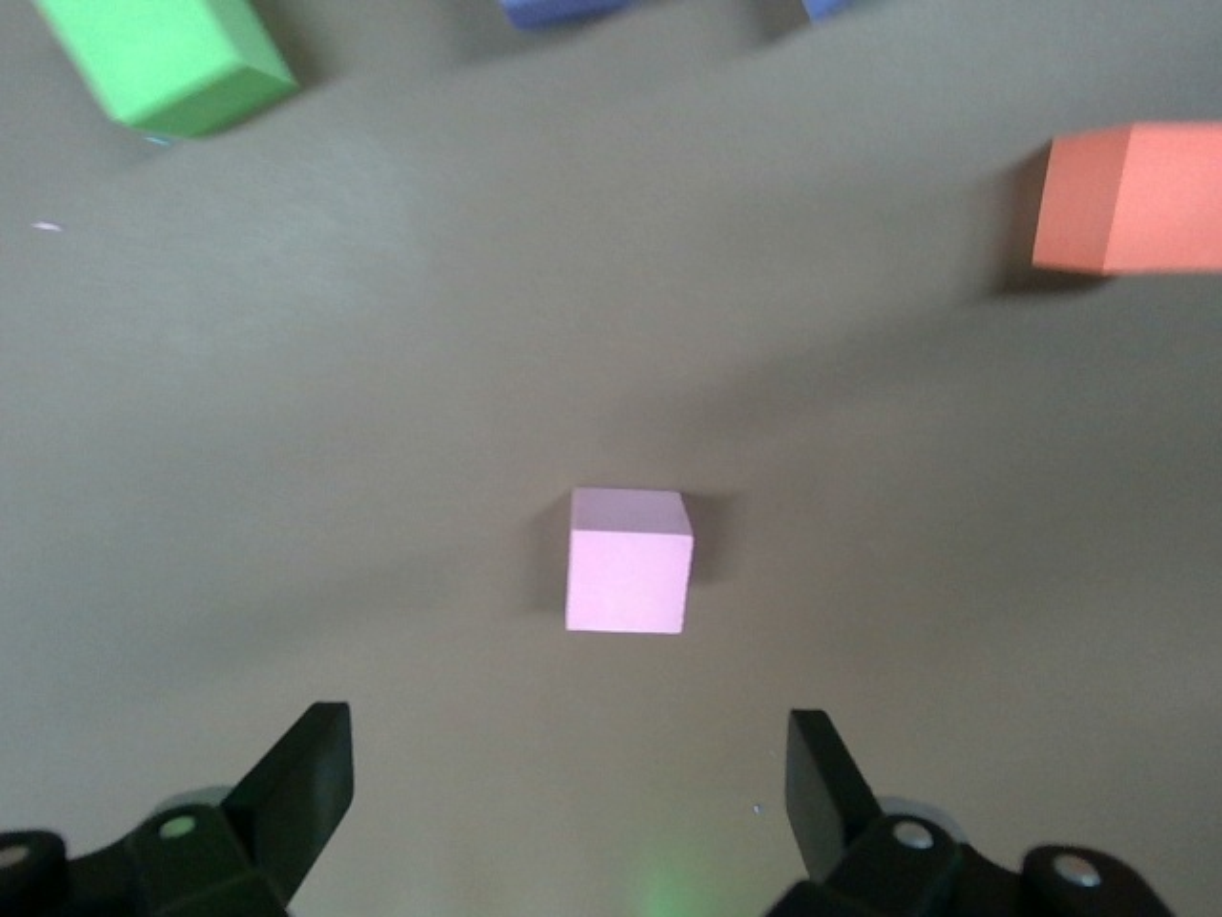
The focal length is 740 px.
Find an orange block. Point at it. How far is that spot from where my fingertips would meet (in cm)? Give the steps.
Where the fingertips would meet: pixel (570, 746), depth ≈ 16.4 cm
Orange block: pixel (1131, 195), depth ≈ 32.9 cm
Ahead = object depth − fingertip depth = 32.9 − 16.4 = 16.5 cm
Right of the fingertips ≈ 24.1 cm
Down from the fingertips ≈ -18.4 cm
Straight-line distance = √(ahead² + right² + down²) = √(16.5² + 24.1² + (-18.4)²) = 34.5 cm
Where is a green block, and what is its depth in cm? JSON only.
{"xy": [168, 63], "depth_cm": 30.2}
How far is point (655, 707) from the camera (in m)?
0.488
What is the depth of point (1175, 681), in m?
0.492
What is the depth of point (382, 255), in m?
0.388
